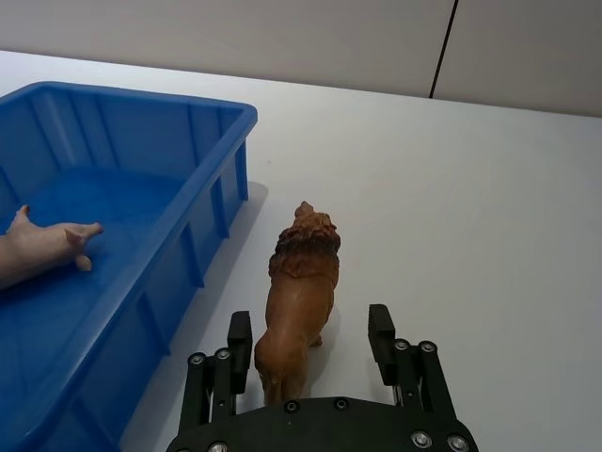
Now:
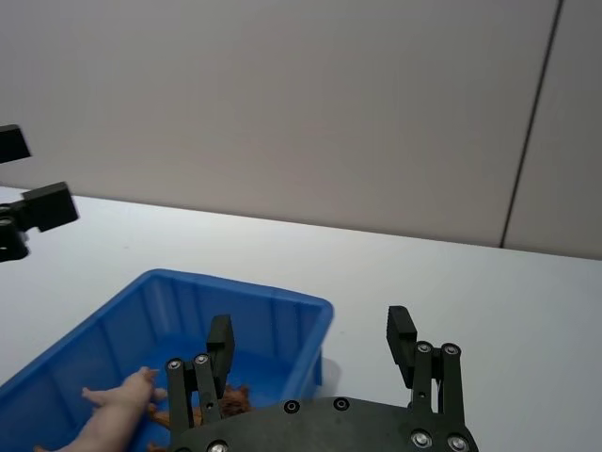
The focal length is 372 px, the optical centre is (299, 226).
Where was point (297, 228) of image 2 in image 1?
[223, 81]
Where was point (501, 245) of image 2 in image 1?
[431, 96]
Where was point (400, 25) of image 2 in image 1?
out of view
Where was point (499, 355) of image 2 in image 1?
[422, 175]
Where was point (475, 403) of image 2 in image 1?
[397, 210]
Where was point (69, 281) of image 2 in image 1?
out of view
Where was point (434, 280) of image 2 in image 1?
[363, 121]
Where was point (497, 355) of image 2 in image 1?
[419, 176]
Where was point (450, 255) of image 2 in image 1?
[380, 103]
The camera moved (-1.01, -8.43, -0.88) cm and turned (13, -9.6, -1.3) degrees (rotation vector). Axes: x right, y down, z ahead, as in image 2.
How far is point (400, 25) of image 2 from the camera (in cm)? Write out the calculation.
In image 1: out of view, so can't triangulate
Estimated depth ≈ 43.1 cm
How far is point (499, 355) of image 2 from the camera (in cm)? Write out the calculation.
In image 1: (422, 175)
Lens distortion: small
Corrected for the turn = (422, 175) rotated by (-13, 9.6, 1.3) degrees = (496, 263)
Parallax in y = 263 - 355 = -92 px
Pixels from centre = 263 - 226 = 37 px
Depth = (focal length × move down - pixels from centre × move ahead) / parallax = (372 × (-8.43) - 37 × (-0.88)) / (-92) = (-3135.96 - (-32.56)) / (-92) = -3103.4 / (-92) = 33.7 cm
